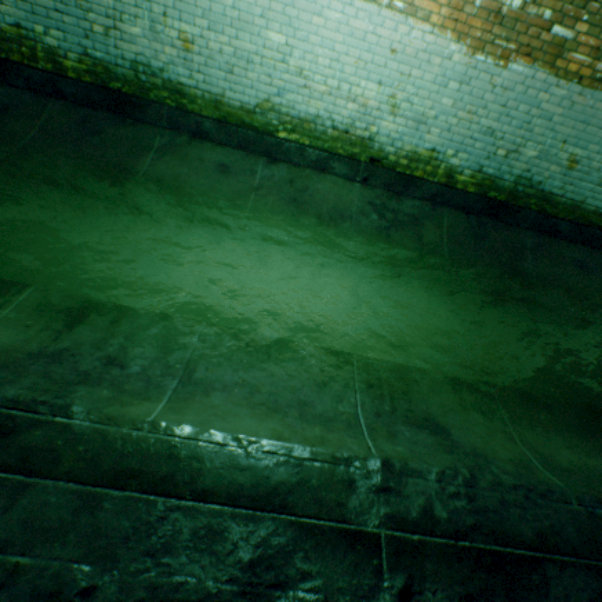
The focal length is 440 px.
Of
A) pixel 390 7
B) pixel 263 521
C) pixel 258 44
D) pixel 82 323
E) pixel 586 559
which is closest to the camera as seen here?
pixel 263 521

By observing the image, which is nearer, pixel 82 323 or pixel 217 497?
pixel 217 497

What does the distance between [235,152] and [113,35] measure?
1.76 m

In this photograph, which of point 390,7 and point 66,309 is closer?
point 66,309

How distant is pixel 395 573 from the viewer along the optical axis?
198 cm

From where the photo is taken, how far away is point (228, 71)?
213 inches

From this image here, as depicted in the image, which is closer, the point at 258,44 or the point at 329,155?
the point at 258,44

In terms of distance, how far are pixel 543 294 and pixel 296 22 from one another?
4.32 meters

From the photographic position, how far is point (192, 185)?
5335 mm

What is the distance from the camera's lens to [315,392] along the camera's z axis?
3.17m

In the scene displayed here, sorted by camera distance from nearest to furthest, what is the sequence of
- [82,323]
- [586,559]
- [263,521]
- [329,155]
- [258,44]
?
[263,521]
[586,559]
[82,323]
[258,44]
[329,155]

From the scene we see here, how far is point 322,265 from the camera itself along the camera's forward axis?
4.93 m

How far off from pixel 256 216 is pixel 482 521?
3.92 metres

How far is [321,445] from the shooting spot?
2491mm

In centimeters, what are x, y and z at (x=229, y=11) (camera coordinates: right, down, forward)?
(-75, -316, 505)

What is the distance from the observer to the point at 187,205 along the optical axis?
5033mm

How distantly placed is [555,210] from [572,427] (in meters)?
3.68

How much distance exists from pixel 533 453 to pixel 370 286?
2.36m

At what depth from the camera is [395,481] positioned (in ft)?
7.78

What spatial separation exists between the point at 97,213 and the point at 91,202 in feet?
0.77

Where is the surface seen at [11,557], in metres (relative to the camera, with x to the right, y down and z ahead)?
(-1.11, 0.99, 1.78)

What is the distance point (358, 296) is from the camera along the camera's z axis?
4.61 m

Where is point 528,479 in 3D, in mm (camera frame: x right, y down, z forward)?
(1425, 1120, 2606)
